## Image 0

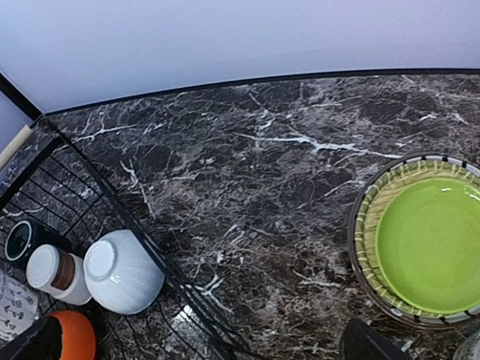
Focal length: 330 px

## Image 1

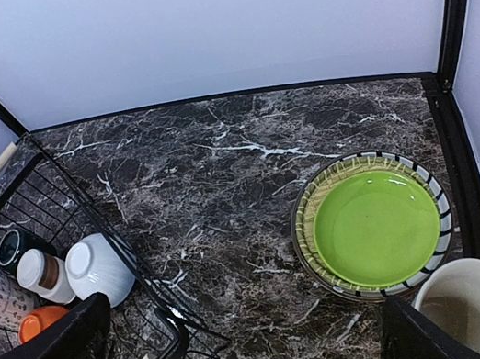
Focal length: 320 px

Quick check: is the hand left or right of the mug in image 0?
Right

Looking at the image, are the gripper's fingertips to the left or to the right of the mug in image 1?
Left

